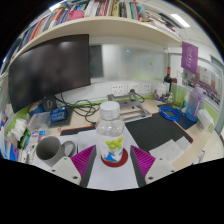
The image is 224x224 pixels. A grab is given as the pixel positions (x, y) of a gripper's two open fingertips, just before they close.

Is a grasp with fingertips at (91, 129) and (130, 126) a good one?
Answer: No

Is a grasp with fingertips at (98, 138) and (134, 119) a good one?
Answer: No

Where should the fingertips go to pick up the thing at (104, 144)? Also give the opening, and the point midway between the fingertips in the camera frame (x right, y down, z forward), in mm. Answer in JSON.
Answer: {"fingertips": [[92, 122], [128, 120]], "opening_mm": 70, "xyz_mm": [-4, 19, 169]}

